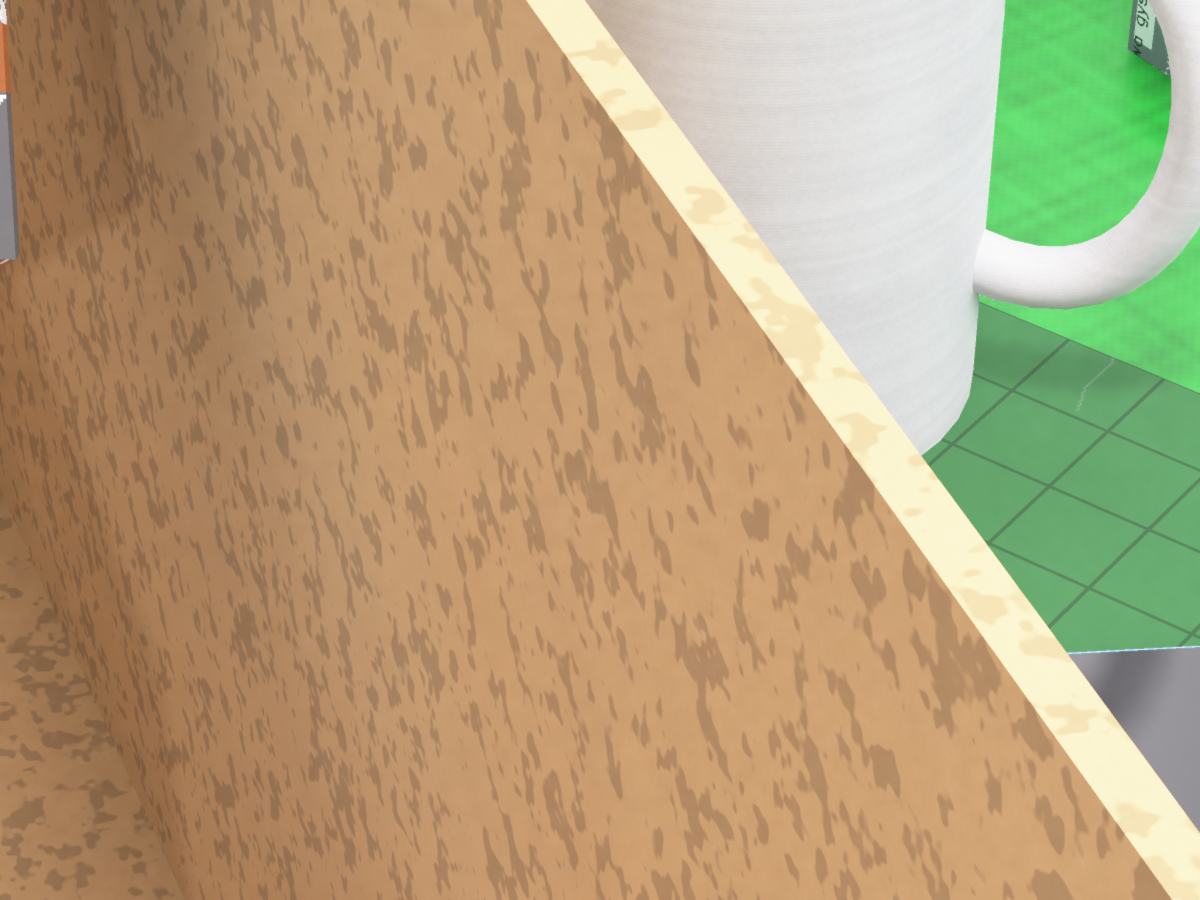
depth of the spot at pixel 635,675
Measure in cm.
It's roughly 35.6cm from the lens.
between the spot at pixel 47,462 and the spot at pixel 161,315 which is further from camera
The spot at pixel 47,462 is further.
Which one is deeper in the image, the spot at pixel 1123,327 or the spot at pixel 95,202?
The spot at pixel 1123,327.
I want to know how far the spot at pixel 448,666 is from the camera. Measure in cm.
Its depth is about 41.4cm.
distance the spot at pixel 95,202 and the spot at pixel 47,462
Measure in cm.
The distance is about 8.0cm.
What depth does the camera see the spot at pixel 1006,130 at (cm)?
Maybe 73.6cm.
